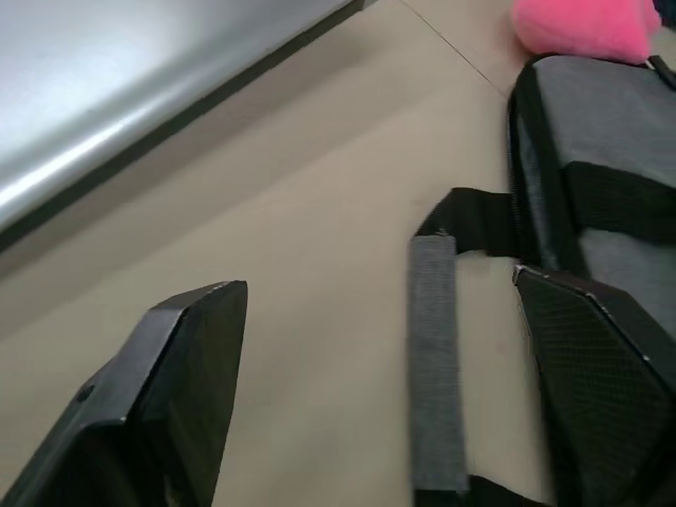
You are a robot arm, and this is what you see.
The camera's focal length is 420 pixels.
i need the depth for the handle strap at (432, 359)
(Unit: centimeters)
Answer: roughly 15.4 cm
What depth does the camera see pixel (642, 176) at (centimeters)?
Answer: roughly 19.6 cm
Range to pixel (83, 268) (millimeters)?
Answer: roughly 144 mm
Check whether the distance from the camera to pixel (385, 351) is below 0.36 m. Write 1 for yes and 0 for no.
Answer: 1
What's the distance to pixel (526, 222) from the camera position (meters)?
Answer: roughly 0.195 m
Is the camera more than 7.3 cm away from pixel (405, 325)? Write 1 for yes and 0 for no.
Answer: 1
